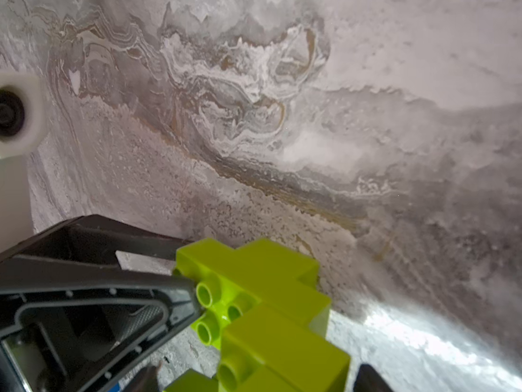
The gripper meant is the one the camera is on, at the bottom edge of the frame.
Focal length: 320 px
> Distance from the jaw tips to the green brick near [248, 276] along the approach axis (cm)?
The green brick near [248, 276]: 3.4 cm.
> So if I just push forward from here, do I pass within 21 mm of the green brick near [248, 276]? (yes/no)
Yes
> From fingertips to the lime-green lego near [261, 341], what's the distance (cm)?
I estimate 1.4 cm.
